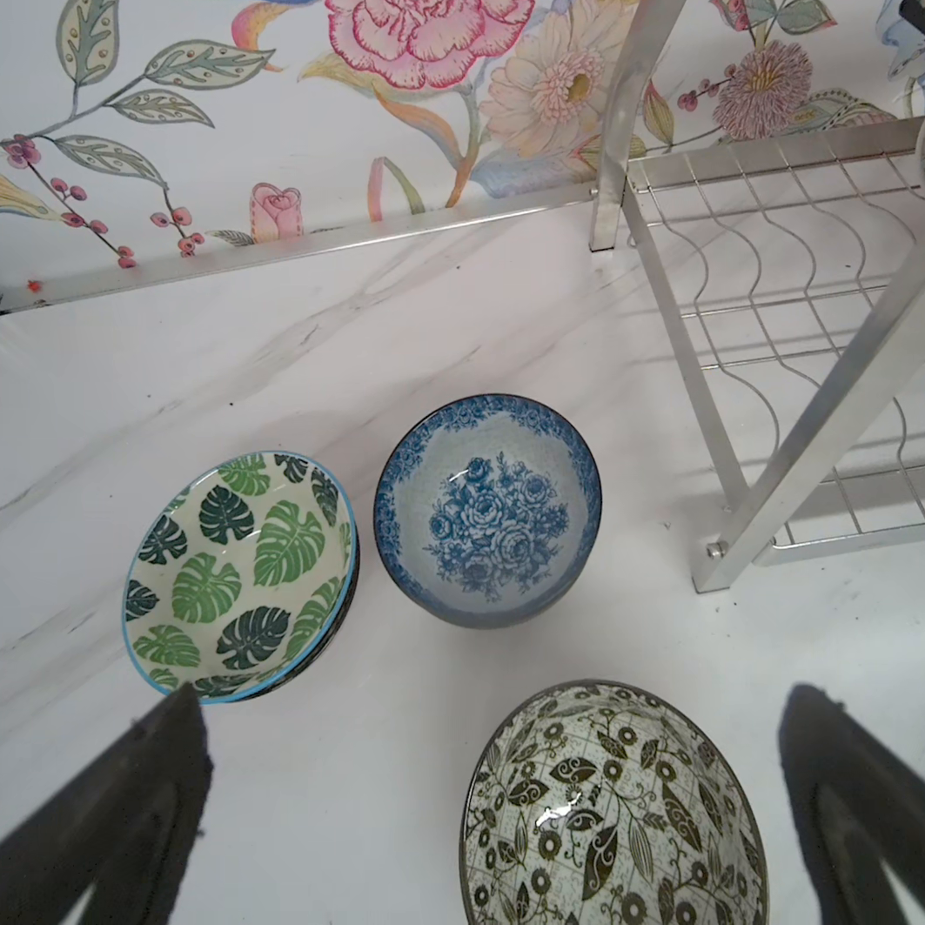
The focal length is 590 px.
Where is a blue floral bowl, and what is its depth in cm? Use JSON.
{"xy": [488, 495], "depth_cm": 34.6}
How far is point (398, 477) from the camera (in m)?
0.317
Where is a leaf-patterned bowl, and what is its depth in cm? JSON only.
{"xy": [610, 828], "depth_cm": 26.8}
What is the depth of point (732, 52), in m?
0.491
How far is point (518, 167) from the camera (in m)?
0.525
